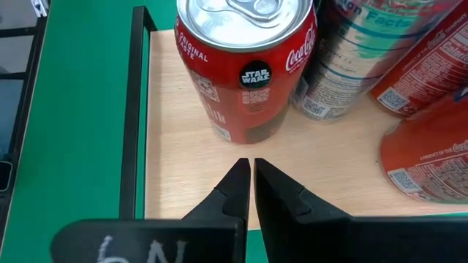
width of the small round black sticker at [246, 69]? 1.3 cm
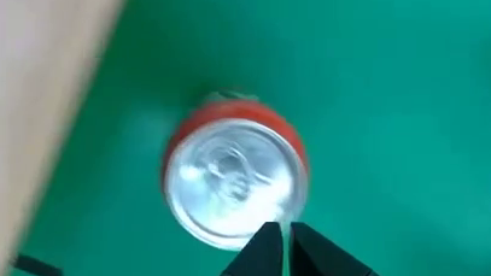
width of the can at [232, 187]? 6.1 cm
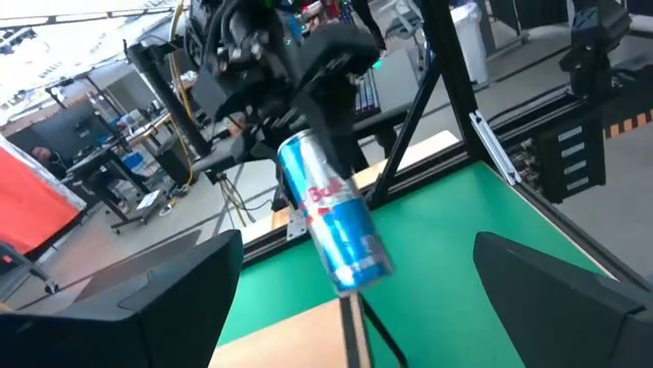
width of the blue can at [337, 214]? 4.9 cm
